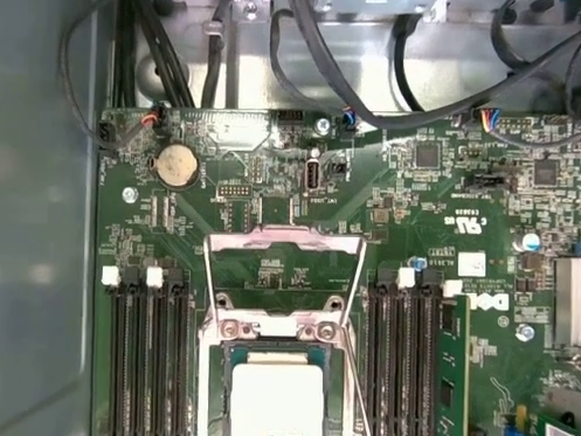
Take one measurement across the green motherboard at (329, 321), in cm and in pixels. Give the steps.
Real size ≈ 22.6 cm
Endpoints: (95, 311), (558, 331)
Apparent size = √((558 − 95)² + (331 − 311)²) = 463 px
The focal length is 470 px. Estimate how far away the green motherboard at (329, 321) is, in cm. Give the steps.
Distance from the camera = focal length × real size / apparent size = 470 × 22.6 / 463 = 22.9 cm
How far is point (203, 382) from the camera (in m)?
0.23
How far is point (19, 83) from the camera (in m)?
0.16
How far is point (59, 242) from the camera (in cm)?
19.4
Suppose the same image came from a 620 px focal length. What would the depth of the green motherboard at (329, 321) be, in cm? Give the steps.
Distance from the camera = focal length × real size / apparent size = 620 × 22.6 / 463 = 30.3 cm
